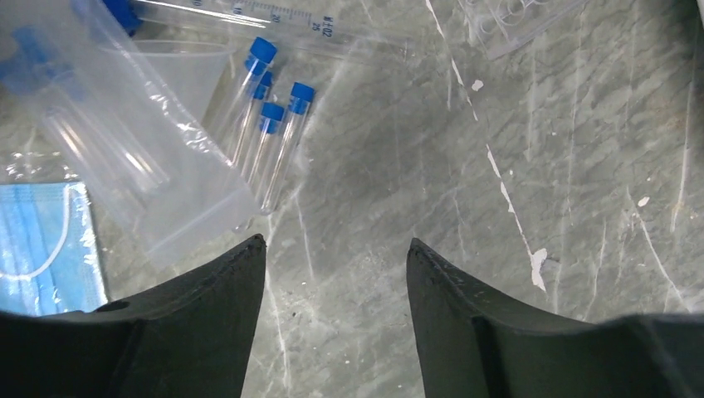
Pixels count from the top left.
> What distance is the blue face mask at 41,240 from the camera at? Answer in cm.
23.0 centimeters
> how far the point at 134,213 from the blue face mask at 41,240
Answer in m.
0.064 meters
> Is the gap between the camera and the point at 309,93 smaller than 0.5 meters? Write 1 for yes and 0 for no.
1
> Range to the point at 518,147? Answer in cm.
23.2 centimeters
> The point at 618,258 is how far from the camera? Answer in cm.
25.0 centimeters
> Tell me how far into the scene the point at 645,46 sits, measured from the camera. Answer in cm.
22.2 centimeters
